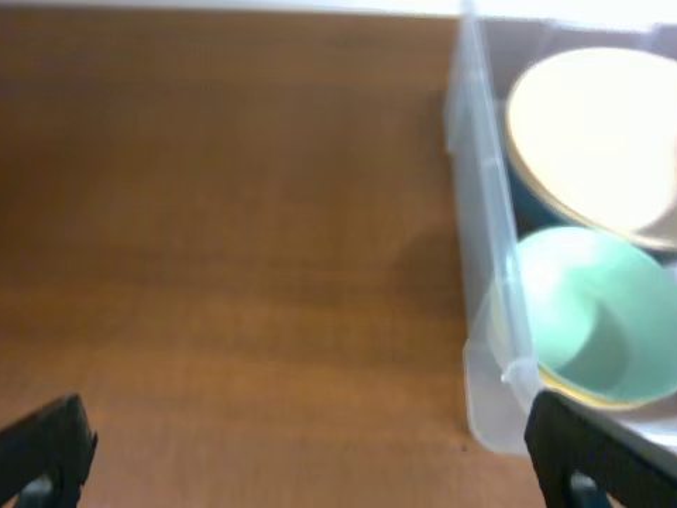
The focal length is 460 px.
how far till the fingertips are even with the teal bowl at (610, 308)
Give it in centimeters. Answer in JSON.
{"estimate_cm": 21.6}
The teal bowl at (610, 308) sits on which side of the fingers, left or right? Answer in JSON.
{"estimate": "right"}
